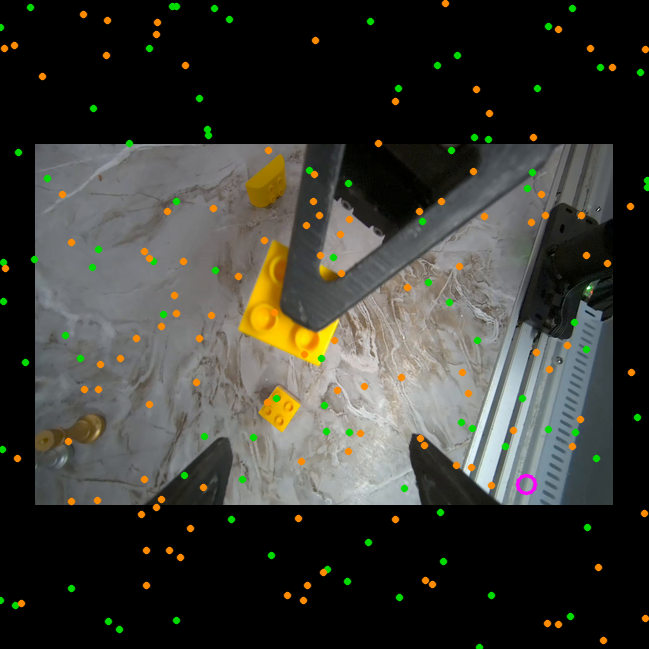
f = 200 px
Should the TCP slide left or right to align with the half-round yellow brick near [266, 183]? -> left
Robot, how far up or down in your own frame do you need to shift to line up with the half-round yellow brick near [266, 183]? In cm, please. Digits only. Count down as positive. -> -13.0
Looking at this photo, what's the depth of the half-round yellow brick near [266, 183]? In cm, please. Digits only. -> 26.3
